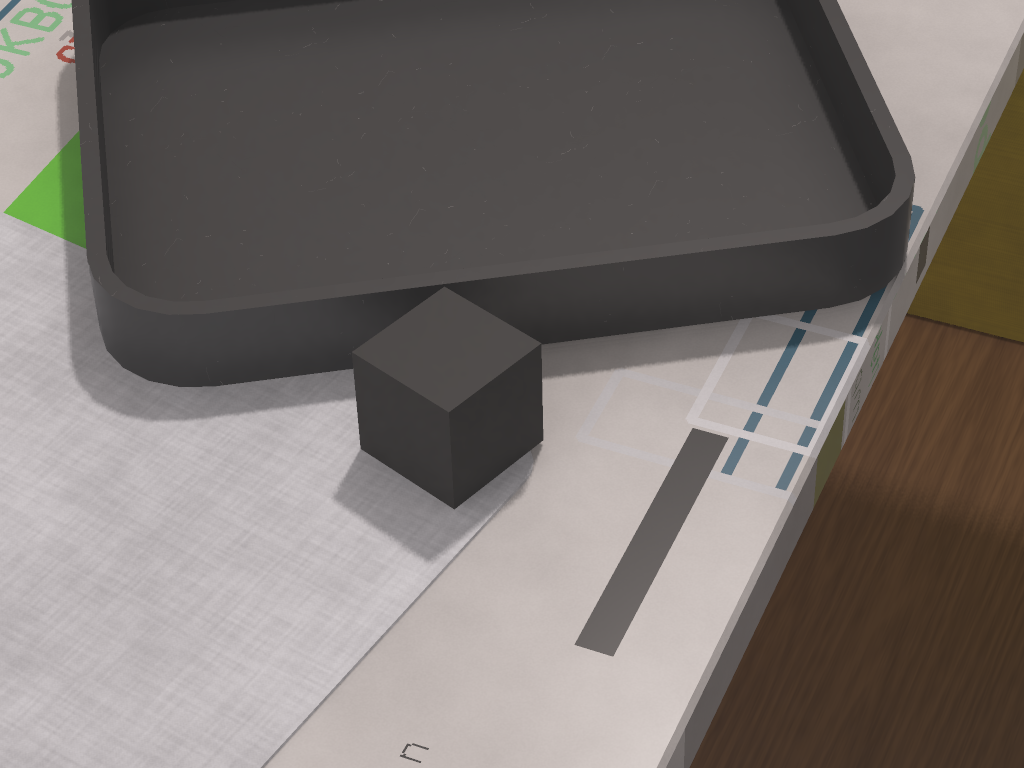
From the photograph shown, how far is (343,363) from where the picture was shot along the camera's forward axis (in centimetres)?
84.3

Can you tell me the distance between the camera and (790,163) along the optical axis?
36.21 inches

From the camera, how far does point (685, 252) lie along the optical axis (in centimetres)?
83.6

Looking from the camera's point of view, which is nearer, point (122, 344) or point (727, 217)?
point (122, 344)

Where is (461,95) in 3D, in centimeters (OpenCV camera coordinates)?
(-2.0, -11.2, 95.7)

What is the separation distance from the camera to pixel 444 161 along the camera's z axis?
92.6 cm

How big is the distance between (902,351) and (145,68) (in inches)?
45.75

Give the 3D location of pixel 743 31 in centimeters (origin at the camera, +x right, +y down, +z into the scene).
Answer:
(9.2, -14.1, 98.4)

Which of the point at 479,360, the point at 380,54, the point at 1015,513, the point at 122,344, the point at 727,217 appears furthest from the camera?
the point at 1015,513

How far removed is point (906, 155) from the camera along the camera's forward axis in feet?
2.864

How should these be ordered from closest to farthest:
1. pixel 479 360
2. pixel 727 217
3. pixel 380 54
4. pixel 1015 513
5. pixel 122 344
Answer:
pixel 479 360
pixel 122 344
pixel 727 217
pixel 380 54
pixel 1015 513

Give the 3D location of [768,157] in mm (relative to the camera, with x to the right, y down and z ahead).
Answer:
(96, -85, 923)

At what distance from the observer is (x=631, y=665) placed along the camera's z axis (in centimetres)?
74.5

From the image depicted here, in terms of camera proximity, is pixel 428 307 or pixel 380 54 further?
pixel 380 54

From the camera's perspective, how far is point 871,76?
0.909m

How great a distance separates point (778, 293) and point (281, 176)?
0.196 metres

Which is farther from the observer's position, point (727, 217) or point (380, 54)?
point (380, 54)

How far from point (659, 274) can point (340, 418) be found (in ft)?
0.390

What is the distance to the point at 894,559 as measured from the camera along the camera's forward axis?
1861 mm

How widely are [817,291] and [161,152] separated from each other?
0.257m

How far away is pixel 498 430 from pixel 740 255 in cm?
11.2

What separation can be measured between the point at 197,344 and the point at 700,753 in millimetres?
971

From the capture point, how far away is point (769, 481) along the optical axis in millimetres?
802
